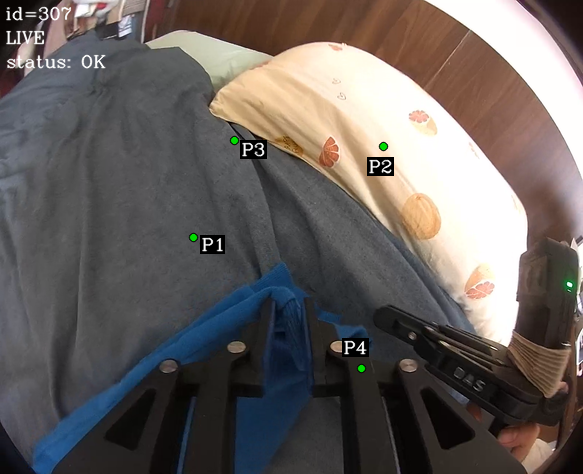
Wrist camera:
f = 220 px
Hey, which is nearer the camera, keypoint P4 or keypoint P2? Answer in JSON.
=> {"value": "keypoint P4"}
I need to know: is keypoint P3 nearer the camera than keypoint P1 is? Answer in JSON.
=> {"value": false}
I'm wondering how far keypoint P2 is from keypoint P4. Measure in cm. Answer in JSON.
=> {"value_cm": 31.1}
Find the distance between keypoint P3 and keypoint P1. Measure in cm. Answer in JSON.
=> {"value_cm": 14.7}
